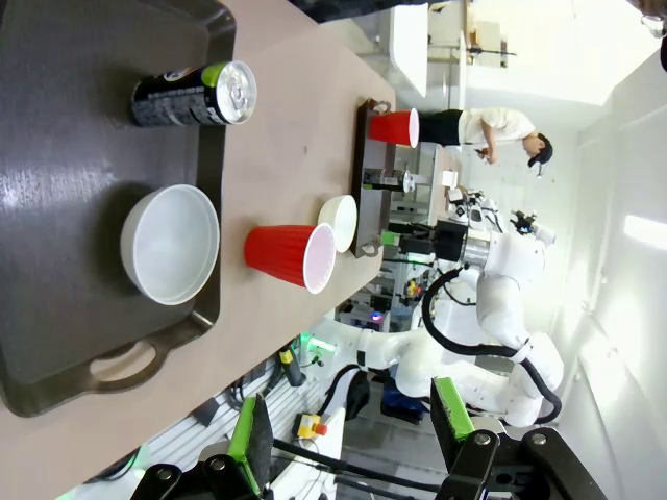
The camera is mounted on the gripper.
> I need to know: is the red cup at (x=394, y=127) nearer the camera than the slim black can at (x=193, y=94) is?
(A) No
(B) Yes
A
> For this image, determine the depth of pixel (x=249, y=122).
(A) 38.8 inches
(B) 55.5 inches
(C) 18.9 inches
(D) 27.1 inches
C
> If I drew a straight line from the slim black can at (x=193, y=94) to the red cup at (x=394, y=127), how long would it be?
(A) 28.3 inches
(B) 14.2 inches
A
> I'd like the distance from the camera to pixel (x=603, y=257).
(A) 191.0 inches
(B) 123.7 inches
B
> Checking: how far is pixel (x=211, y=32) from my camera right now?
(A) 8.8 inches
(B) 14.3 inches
B
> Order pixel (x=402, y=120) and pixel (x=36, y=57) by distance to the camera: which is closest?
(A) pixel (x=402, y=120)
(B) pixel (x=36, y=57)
B
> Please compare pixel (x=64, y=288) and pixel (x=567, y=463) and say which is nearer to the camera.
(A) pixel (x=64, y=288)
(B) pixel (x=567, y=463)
B
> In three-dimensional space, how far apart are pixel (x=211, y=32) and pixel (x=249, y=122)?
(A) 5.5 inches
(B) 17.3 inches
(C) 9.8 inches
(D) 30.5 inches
A
